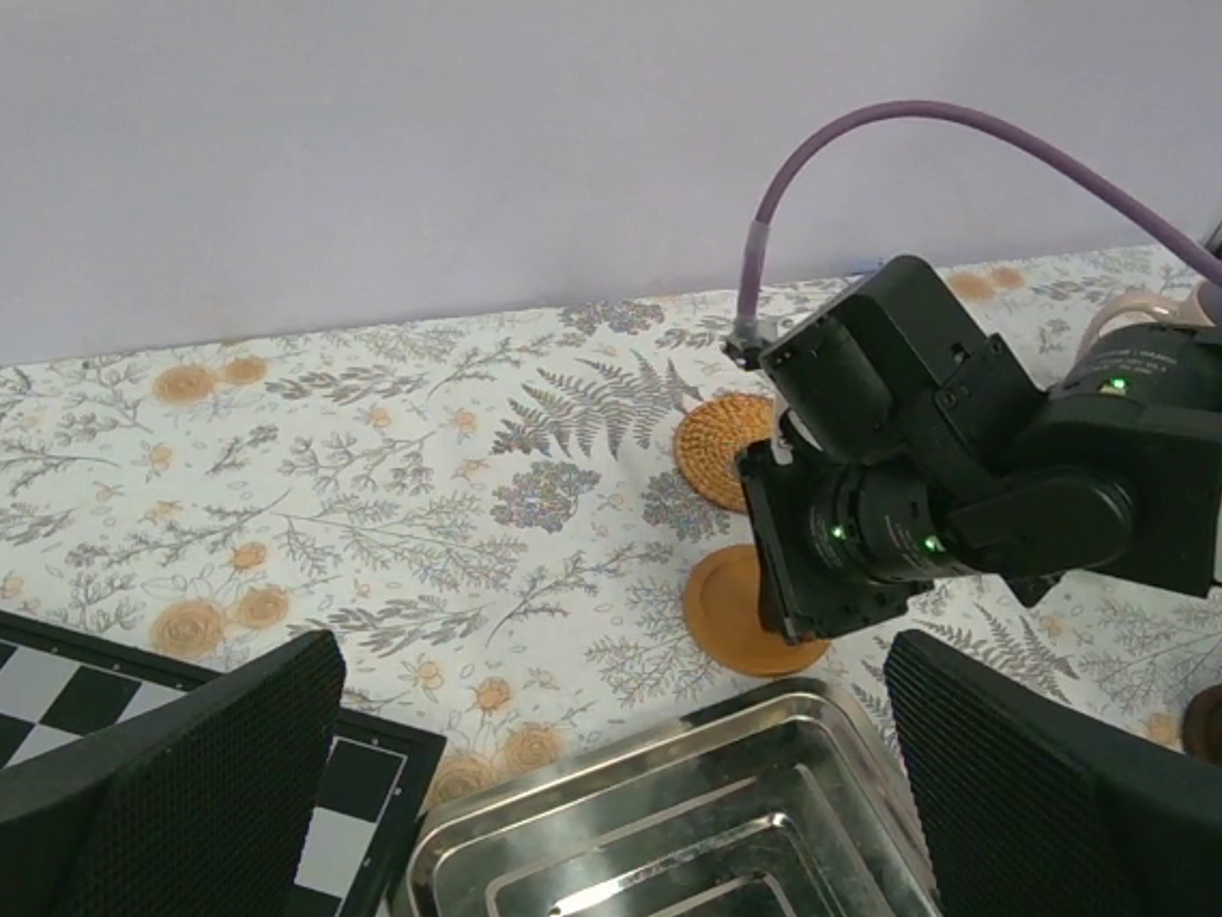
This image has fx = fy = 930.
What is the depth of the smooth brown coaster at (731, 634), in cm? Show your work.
Physical size ≈ 8.3 cm
Edge pixels: (700, 562), (785, 672)
Size in the image = √((785 − 700)² + (672 − 562)²) = 139 px
Depth = focal length × physical size ÷ size in the image = 930 × 8.3 ÷ 139 = 55.5 cm
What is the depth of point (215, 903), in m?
0.100
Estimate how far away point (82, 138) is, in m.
0.523
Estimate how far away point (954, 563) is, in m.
0.336
